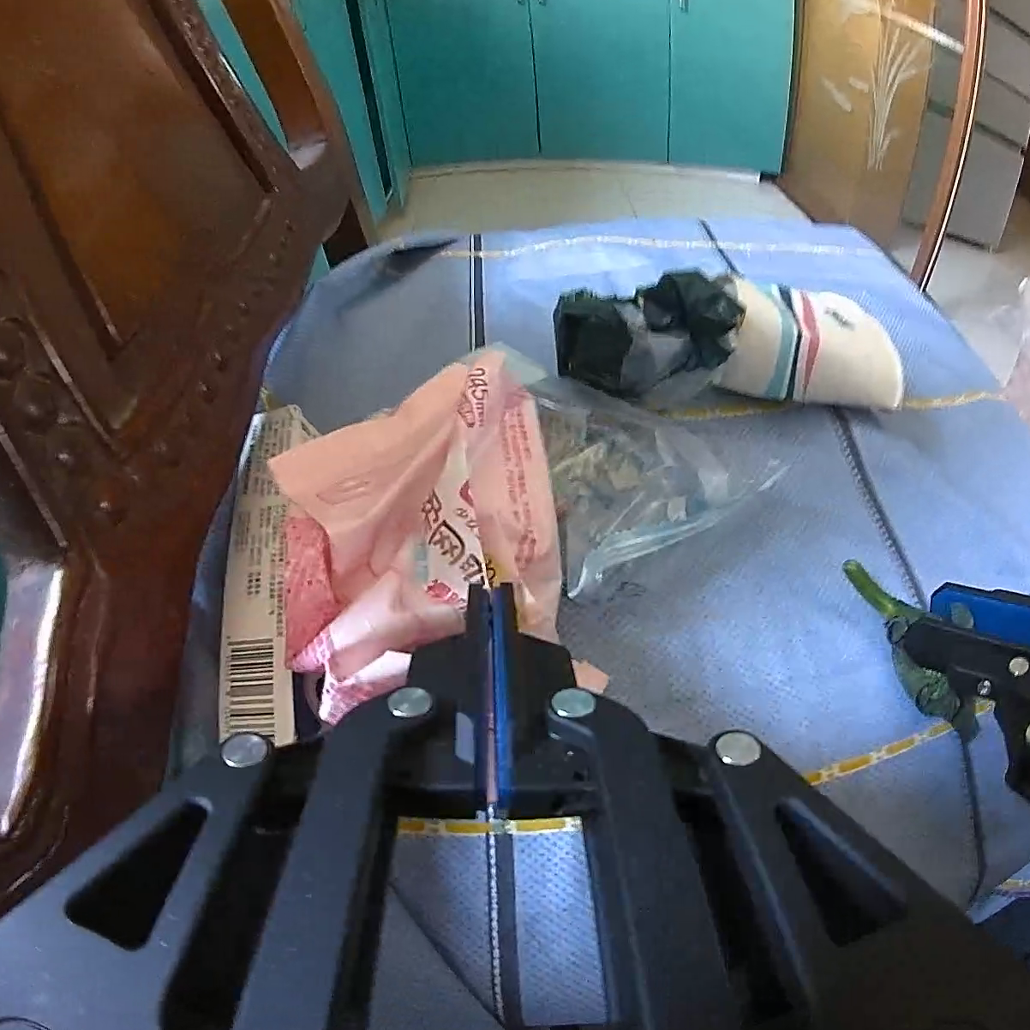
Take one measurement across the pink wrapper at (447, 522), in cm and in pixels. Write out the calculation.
True size ≈ 7.0 cm
Edge pixels: (285, 583), (549, 485)
Size in the image = √((549 − 285)² + (583 − 485)²) = 282 px
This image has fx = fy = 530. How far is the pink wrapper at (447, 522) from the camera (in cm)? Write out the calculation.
Distance = focal length × true size / size in the image = 530 × 7.0 / 282 = 13.2 cm
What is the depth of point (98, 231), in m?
0.099
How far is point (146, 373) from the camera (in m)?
0.116
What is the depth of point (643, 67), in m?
1.194
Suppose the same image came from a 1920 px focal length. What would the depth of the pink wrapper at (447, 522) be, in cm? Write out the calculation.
Distance = focal length × true size / size in the image = 1920 × 7.0 / 282 = 47.7 cm
